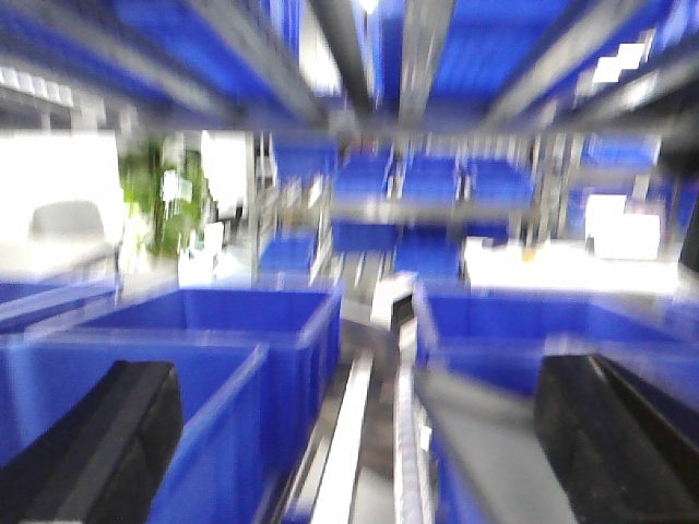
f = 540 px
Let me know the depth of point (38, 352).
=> approximately 671 millimeters
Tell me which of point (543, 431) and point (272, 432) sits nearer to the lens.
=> point (543, 431)
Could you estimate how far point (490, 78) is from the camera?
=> approximately 834 millimeters
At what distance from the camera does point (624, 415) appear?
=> approximately 97 millimeters
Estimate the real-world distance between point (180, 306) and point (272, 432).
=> approximately 441 millimeters
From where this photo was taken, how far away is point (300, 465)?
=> approximately 692 millimeters
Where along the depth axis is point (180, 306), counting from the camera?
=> approximately 1041 millimeters
